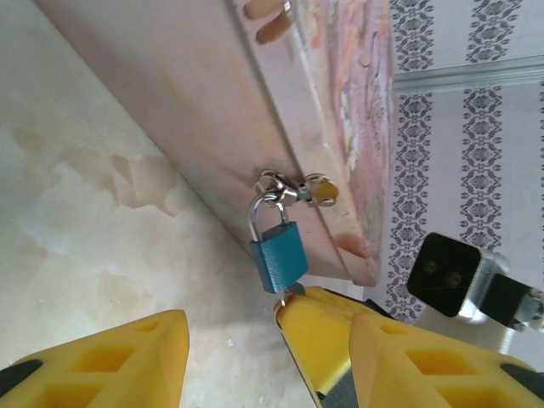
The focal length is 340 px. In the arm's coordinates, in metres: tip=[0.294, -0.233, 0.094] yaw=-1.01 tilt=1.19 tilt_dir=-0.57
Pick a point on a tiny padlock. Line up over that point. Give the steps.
Tiny padlock: pixel (278, 254)
Spot straight below the gripper: (79, 291)
Gap right in the picture ≈ 0.047 m
Gap up in the picture ≈ 0.012 m
Picture right, in the arm's axes = (cos(yaw), sin(yaw)) = (cos(-1.01), sin(-1.01)) = (0.532, -0.847)
Picture up, in the arm's axes = (-sin(yaw), cos(yaw)) = (0.847, 0.532)
Move = gap right × picture right + gap up × picture up = 0.047 × (0.532, -0.847) + 0.012 × (0.847, 0.532) = (0.035, -0.033) m
New position = tip + move = (0.294, -0.233) + (0.035, -0.033) = (0.329, -0.266) m
Length of the move = √(0.035² + (-0.033)²) = 0.048 m
Lined up before the move (within 0.02 m)? 0.048 ≥ 0.02, so no
